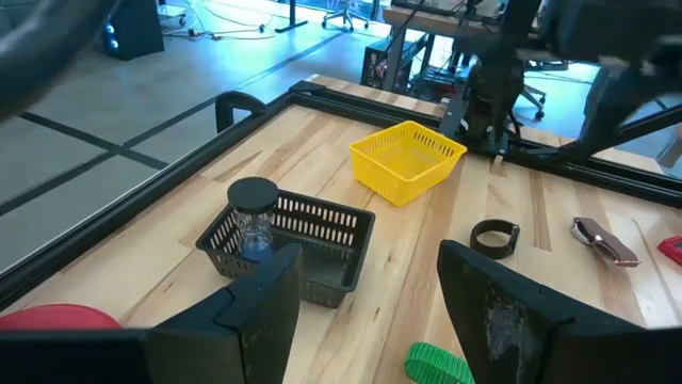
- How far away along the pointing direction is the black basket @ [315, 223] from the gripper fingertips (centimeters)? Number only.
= 27.0
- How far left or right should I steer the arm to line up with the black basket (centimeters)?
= 4.3 to the left
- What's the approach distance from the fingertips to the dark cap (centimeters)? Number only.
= 20.2
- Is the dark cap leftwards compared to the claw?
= Yes.
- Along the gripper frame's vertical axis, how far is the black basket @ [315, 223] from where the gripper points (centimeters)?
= 11.3 down
